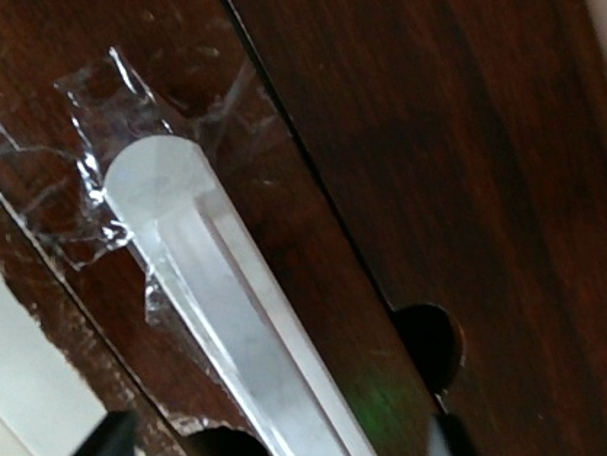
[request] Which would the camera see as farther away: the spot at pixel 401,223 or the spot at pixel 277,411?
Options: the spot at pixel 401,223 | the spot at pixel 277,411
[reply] the spot at pixel 401,223
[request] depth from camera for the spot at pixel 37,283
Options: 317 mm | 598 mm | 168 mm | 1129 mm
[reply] 168 mm
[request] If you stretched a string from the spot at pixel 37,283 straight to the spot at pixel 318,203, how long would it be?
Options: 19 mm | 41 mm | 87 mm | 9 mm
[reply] 87 mm
